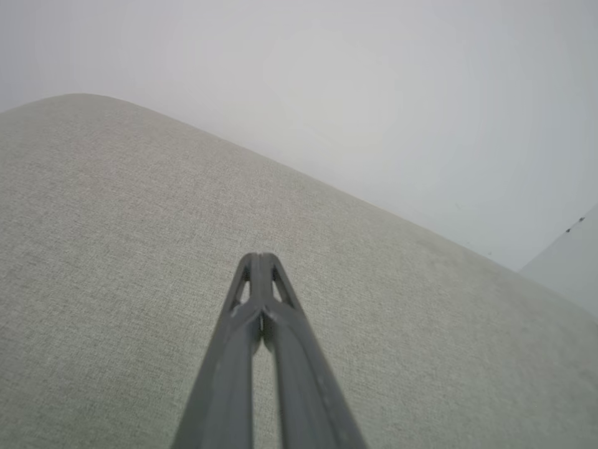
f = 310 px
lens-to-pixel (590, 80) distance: 58 cm
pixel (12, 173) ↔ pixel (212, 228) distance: 17 cm
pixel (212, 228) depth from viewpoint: 27 cm
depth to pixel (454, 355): 28 cm
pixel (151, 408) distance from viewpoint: 16 cm
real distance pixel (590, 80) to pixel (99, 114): 83 cm
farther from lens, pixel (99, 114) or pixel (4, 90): pixel (4, 90)
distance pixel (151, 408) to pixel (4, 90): 78 cm
